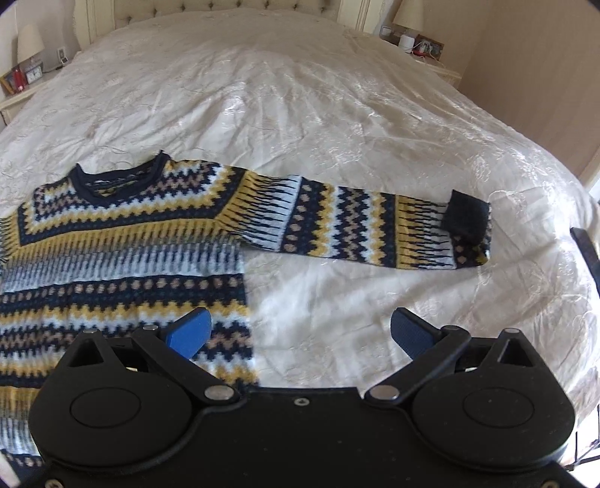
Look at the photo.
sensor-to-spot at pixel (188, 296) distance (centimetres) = 28.3
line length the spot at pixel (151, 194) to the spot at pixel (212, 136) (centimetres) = 16.6
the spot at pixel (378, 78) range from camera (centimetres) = 78.4
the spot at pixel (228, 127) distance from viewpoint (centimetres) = 48.1
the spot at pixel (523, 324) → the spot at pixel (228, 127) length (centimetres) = 56.9
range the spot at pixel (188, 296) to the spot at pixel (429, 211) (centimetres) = 33.9
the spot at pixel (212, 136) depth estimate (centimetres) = 45.4
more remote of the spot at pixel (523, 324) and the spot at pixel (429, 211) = spot at pixel (429, 211)
